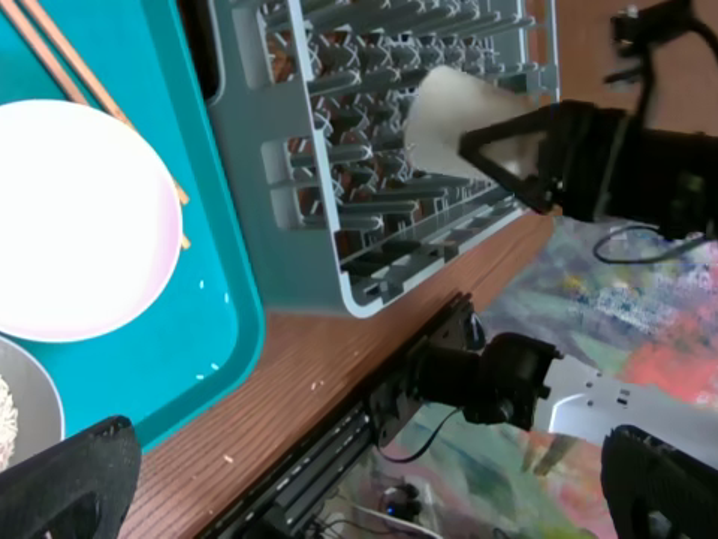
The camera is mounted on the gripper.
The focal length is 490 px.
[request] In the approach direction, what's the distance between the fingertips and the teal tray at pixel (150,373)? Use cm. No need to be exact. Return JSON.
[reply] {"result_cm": 19}
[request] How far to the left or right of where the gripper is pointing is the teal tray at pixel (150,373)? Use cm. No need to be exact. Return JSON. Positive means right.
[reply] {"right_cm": -15}
